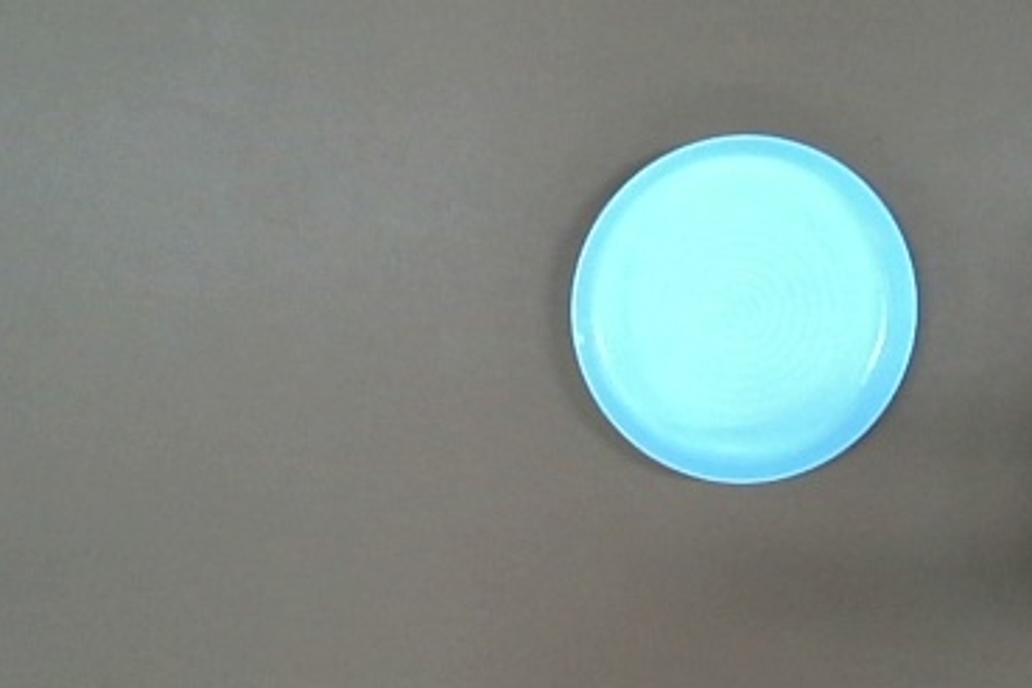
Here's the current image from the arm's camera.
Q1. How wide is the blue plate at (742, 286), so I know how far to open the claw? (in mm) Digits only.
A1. 186

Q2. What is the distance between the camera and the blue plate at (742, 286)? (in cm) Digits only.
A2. 59.3

